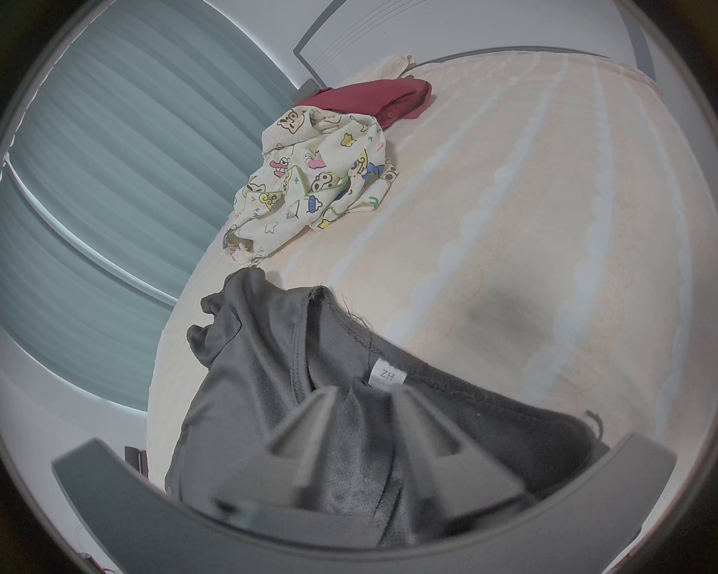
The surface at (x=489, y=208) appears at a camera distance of 11.5 centimeters.
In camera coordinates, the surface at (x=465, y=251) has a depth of 11.3 centimeters.
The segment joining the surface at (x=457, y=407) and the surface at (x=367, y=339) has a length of 6.5 centimeters.
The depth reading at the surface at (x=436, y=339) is 10.1 centimeters.
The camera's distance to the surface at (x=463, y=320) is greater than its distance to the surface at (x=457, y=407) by 2.1 centimeters.
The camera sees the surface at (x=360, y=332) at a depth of 12.7 centimeters.
